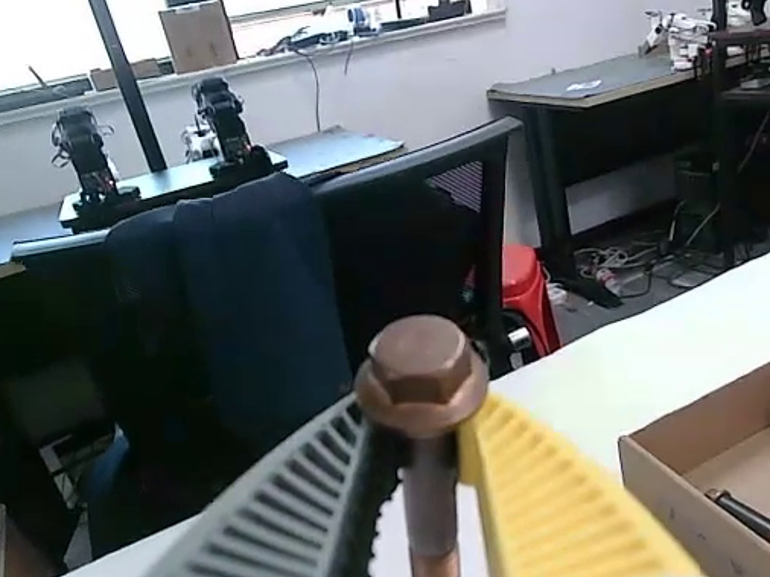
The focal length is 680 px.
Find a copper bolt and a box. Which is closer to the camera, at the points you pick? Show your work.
Copper bolt: pixel (420, 381), depth ≈ 10.8 cm
Box: pixel (198, 29), depth ≈ 210.9 cm
Compare the depths: 10.8 < 210.9
Closer: copper bolt
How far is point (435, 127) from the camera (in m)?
2.541
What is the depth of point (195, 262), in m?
0.706
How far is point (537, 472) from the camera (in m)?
0.098
